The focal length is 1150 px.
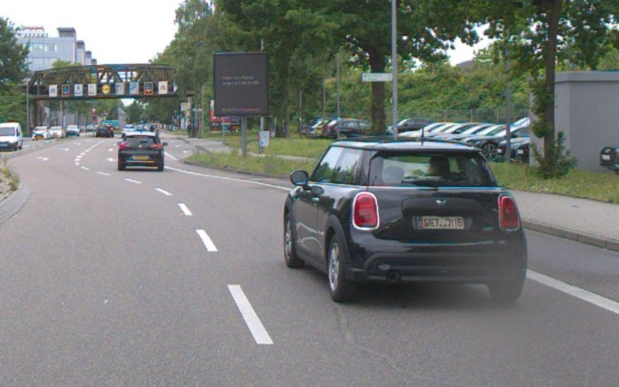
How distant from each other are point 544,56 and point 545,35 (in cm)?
59

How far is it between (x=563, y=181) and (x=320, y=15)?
1736cm

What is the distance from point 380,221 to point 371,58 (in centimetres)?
3959

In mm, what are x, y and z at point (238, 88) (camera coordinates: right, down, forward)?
(-3125, -4432, 51187)

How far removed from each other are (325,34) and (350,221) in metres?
33.3

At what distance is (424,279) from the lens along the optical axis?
954 cm

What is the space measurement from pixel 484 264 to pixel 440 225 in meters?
0.58

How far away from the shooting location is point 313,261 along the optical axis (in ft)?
39.1

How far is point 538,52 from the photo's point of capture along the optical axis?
28.9 metres

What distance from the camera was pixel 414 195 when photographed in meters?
9.45

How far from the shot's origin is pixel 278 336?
8527 mm

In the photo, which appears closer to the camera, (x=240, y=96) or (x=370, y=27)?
(x=370, y=27)

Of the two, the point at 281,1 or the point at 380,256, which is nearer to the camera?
the point at 380,256

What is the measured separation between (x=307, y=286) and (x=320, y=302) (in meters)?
0.92

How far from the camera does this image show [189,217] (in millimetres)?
19229

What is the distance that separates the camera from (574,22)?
2571 cm

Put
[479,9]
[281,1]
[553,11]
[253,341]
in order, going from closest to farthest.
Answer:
[253,341], [553,11], [479,9], [281,1]

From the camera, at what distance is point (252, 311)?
9.64 metres

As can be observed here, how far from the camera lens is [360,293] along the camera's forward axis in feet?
31.6

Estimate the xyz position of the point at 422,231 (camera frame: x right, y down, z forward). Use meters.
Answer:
(0.91, 0.29, 9.49)

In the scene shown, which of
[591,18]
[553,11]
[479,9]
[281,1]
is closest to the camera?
[591,18]

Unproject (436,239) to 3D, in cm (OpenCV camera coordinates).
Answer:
(102, 35, 950)
